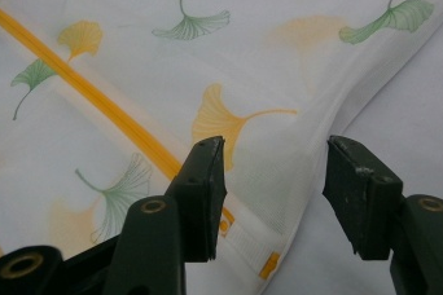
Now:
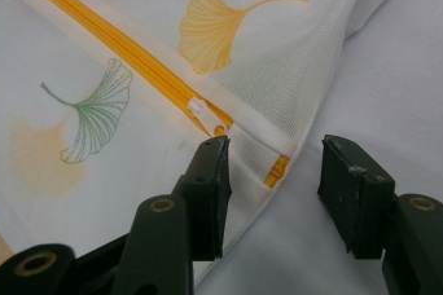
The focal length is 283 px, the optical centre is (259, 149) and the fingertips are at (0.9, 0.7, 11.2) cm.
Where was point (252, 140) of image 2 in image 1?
[249, 239]
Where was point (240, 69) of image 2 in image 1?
[241, 173]
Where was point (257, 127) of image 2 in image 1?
[253, 226]
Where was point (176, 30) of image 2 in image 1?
[189, 131]
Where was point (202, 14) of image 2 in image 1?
[210, 119]
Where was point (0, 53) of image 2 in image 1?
[44, 139]
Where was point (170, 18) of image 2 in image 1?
[185, 117]
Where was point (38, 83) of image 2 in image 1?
[73, 169]
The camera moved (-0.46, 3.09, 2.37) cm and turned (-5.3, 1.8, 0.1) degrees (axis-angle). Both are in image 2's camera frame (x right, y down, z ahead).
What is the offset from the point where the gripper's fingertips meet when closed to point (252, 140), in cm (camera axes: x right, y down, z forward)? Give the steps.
In image 1: (249, 239)
Lens distortion: small
Corrected for the turn = (249, 239) rotated by (5.3, -1.8, -0.1) degrees = (241, 211)
Parallax in y = 211 - 140 = 71 px
Pixels from centre = 211 - 149 = 62 px
Depth = (focal length × move down - pixels from centre × move ahead) / parallax = (283 × 3.09 - 62 × 2.37) / 71 = (874.47 - 146.94) / 71 = 727.53 / 71 = 10.2 cm
Right of the camera = (x - centre x) × depth / focal length = (252 - 259) × 10.2 / 283 = -0.3 cm
Down from the camera = (y - centre y) × depth / focal length = (140 - 149) × 10.2 / 283 = -0.3 cm
Offset = (right, down, depth) - fingertips = (-0.3, -0.3, 10.2) - (0.9, 0.7, 11.2) = (-1.2, -1.0, -1.0) cm
Would the fingertips close on that exact spot? maybe
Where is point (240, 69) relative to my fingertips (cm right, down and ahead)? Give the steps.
In image 1: (241, 173)
Lens distortion: small
Corrected for the turn = (241, 173) rotated by (5.3, -1.8, -0.1) degrees = (232, 147)
Parallax in y = 147 - 69 = 78 px
Pixels from centre = 147 - 149 = -2 px
Depth = (focal length × move down - pixels from centre × move ahead) / parallax = (283 × 3.09 - (-2) × 2.37) / 78 = (874.47 - (-4.74)) / 78 = 879.21 / 78 = 11.3 cm
Right of the camera = (x - centre x) × depth / focal length = (240 - 259) × 11.3 / 283 = -0.8 cm
Down from the camera = (y - centre y) × depth / focal length = (69 - 149) × 11.3 / 283 = -3.2 cm
Offset = (right, down, depth) - fingertips = (-0.8, -3.2, 11.3) - (0.9, 0.7, 11.2) = (-1.7, -3.9, 0.1) cm
Would the fingertips close on that exact spot? no
